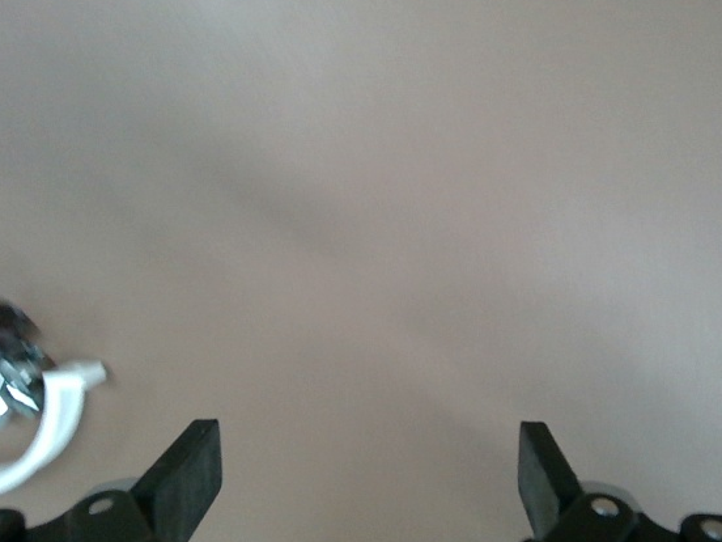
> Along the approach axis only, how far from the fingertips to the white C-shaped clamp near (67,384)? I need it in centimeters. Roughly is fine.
roughly 17 cm
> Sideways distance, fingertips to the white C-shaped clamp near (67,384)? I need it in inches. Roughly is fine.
left by 8 in
